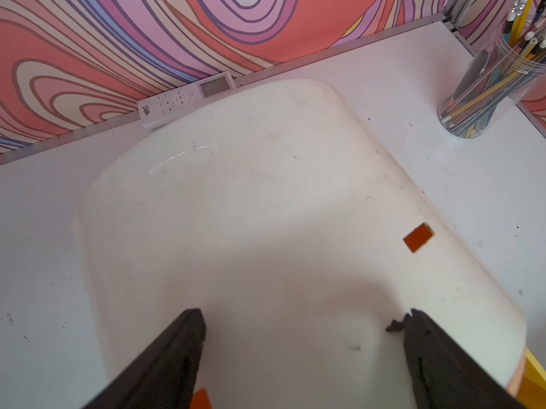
<question>Tell me the gap between the fingertips and the drawer chest at (269, 211).
A: 4.2 inches
B: 2.8 inches
C: 6.3 inches
D: 1.9 inches</question>
<answer>D</answer>
